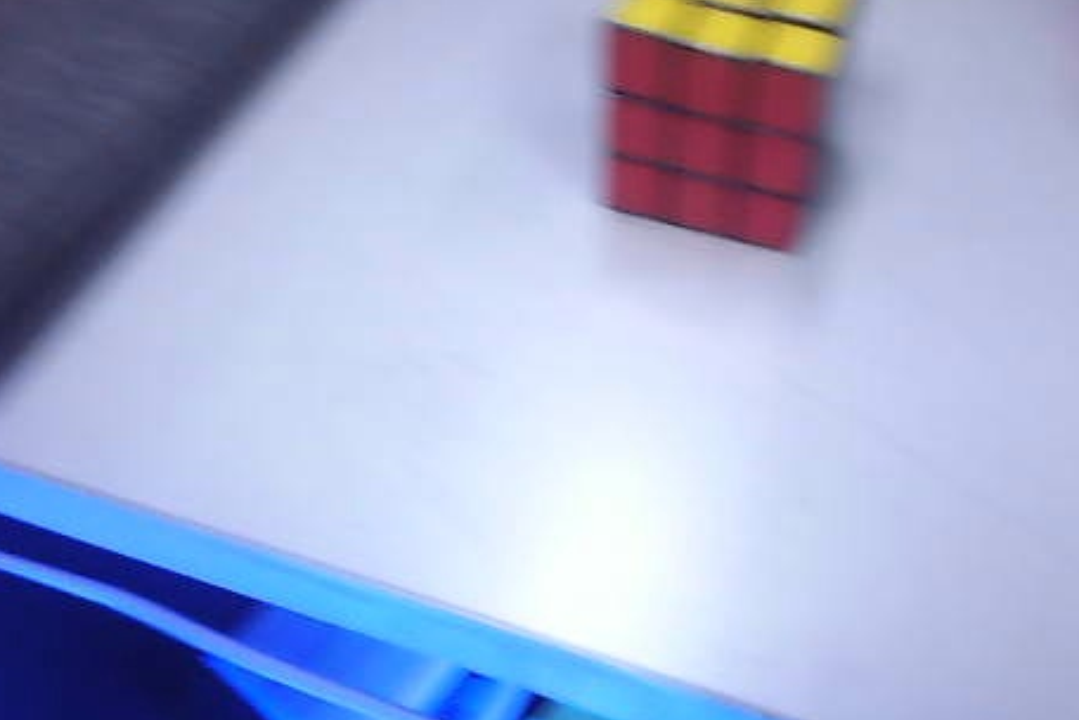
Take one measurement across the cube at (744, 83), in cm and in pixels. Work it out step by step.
Physical size ≈ 5.6 cm
Edges: (609, 49), (828, 104)
Size in pixels = √((828 − 609)² + (104 − 49)²) = 226 px
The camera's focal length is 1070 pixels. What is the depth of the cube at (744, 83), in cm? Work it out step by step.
Depth = focal length × physical size / size in pixels = 1070 × 5.6 / 226 = 26.5 cm
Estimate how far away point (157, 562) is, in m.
0.232
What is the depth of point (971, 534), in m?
0.235
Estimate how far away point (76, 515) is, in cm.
23.9
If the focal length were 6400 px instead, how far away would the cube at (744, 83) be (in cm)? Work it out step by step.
Depth = focal length × physical size / size in pixels = 6400 × 5.6 / 226 = 158.6 cm
